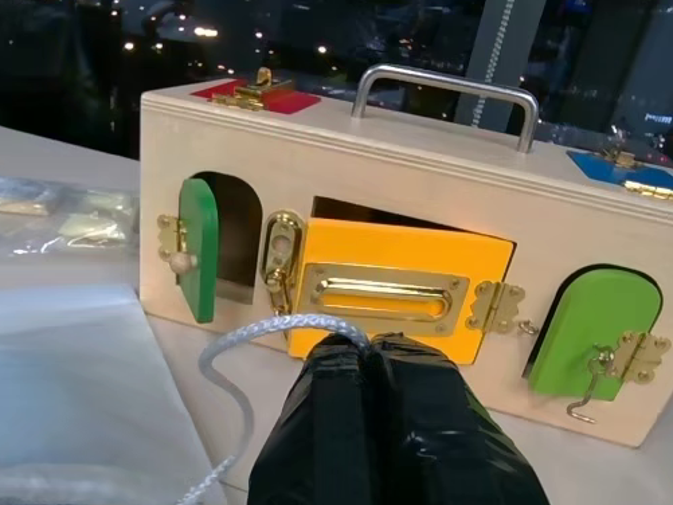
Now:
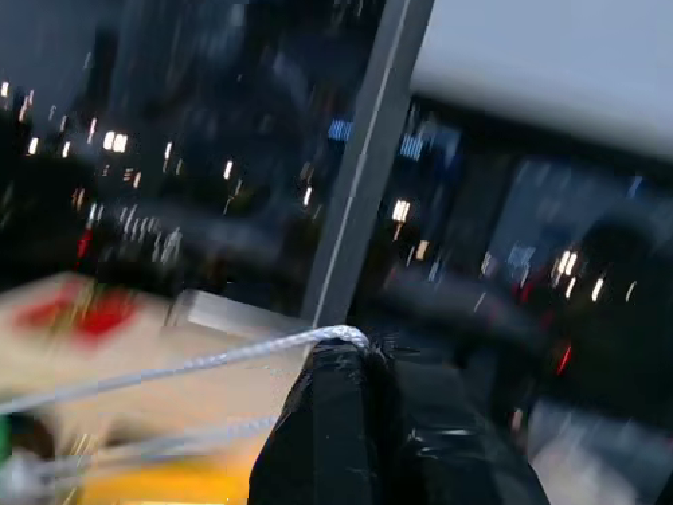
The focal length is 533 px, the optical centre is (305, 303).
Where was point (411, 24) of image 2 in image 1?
out of view
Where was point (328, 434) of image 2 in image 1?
on the gripper
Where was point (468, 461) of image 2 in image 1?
on the gripper
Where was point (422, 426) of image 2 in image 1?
on the gripper
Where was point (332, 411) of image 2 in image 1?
on the gripper
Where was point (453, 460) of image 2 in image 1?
on the gripper
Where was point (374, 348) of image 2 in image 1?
on the gripper
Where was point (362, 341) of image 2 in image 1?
on the gripper
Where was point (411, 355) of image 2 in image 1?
on the gripper
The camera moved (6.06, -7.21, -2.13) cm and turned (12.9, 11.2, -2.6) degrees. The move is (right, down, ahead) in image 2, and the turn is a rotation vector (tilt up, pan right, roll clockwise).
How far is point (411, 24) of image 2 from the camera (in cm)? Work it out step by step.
Same point in image 1: out of view, so can't triangulate
Depth by eye ~ 90.5 cm
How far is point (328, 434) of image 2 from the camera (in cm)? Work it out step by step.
Same point in image 1: it moves with the camera, so can't triangulate
Depth by eye ~ 6.5 cm
